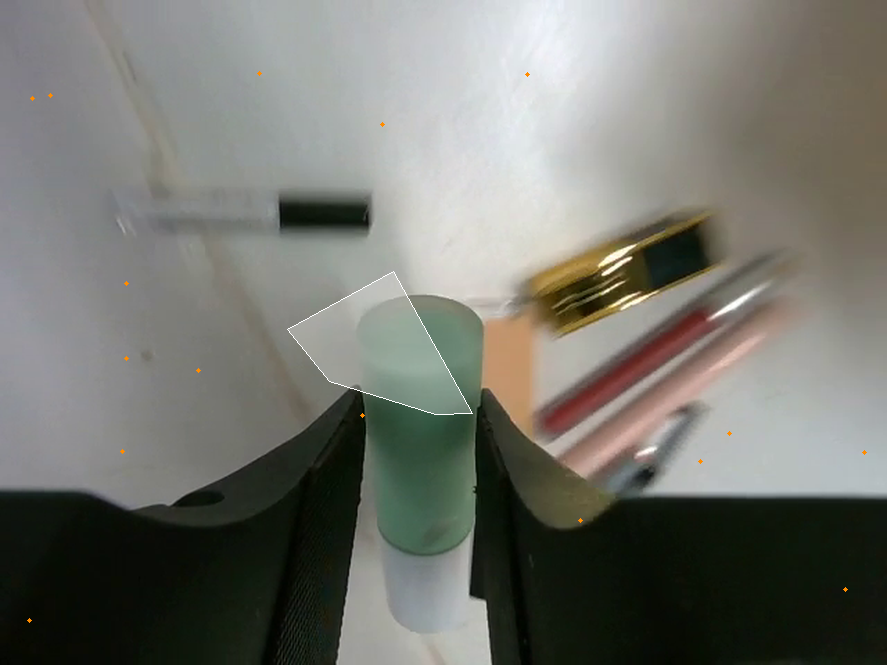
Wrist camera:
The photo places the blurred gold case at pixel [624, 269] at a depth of 21.5 cm.
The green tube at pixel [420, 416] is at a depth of 14.0 cm.
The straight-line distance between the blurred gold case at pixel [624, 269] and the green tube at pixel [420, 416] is 11.8 cm.
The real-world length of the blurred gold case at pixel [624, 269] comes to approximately 7.6 cm.
